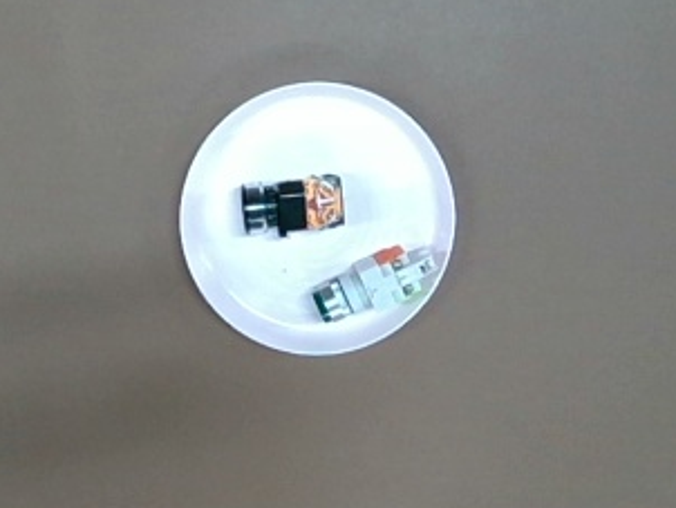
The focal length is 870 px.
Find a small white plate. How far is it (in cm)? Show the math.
Location: (310, 128)
Edges: (180, 219), (453, 219)
Size in the image = 453 - 180 = 273 px
True size ≈ 18.7 cm
Depth = focal length * true size / size in the image = 870 * 18.7 / 273 = 59.6 cm
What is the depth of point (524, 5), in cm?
58.1
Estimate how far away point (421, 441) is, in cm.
62.0
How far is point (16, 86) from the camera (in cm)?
59.6
